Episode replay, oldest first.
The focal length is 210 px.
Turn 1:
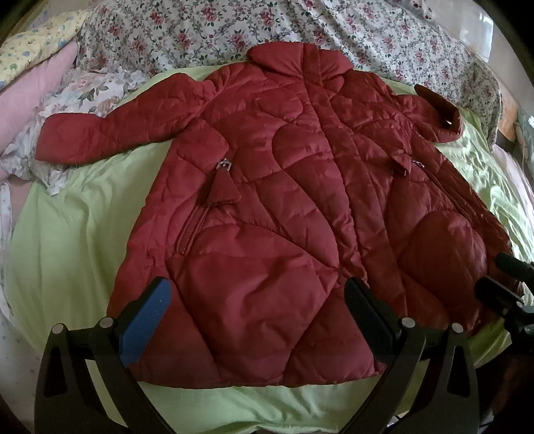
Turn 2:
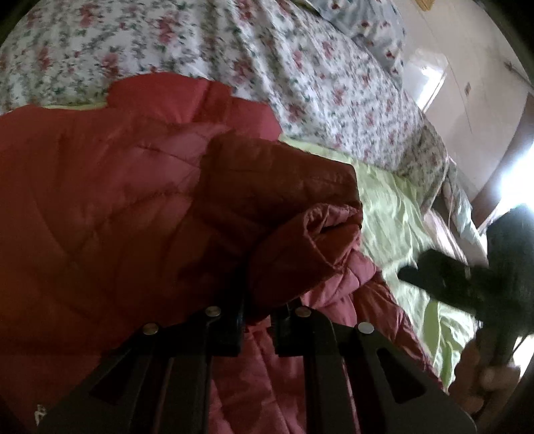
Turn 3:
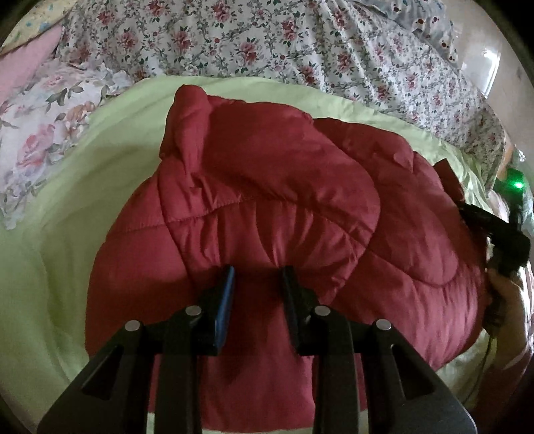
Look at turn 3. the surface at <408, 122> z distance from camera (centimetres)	44.0
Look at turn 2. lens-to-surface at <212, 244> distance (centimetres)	11.8
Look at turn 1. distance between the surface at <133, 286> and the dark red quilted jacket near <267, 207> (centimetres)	15.1
